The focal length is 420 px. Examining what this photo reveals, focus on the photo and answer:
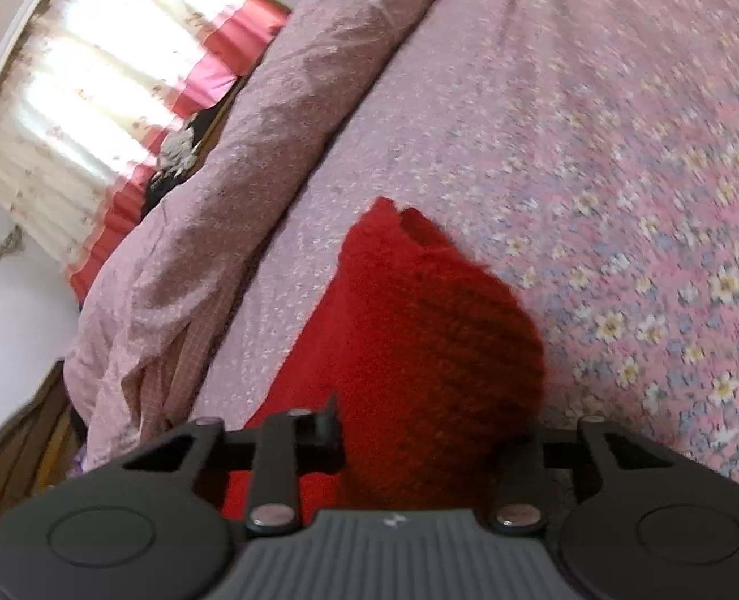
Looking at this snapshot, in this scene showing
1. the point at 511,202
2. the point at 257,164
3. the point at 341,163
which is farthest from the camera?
the point at 257,164

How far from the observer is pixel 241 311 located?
1.928 ft

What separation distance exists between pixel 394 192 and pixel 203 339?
1.420 ft

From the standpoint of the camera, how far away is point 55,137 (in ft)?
6.53

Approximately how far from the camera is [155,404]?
60.8cm

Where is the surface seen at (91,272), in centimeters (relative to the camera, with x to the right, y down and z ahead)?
(-175.6, -16.5, 223.1)

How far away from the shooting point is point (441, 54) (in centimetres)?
39.6

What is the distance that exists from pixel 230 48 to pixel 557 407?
2591 millimetres

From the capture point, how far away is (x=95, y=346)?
3.511 ft

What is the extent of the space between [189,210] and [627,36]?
1.914ft

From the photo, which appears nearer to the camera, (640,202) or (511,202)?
(640,202)

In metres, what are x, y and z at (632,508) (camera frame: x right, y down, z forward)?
(0.040, 0.033, 0.050)

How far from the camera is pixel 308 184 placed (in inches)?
23.27

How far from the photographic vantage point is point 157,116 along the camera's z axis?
7.461 ft

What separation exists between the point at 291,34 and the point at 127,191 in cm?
216.3

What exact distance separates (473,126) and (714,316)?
207 millimetres

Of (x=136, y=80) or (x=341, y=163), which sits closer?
(x=341, y=163)

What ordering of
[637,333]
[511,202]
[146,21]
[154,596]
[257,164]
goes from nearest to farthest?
1. [154,596]
2. [637,333]
3. [511,202]
4. [257,164]
5. [146,21]

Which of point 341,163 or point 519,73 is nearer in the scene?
point 519,73

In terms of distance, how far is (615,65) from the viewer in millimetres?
160

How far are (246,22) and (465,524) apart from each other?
2721 millimetres

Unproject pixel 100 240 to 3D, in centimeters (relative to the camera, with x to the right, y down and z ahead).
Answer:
(-169.9, -36.6, 224.1)

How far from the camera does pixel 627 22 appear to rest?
160 mm
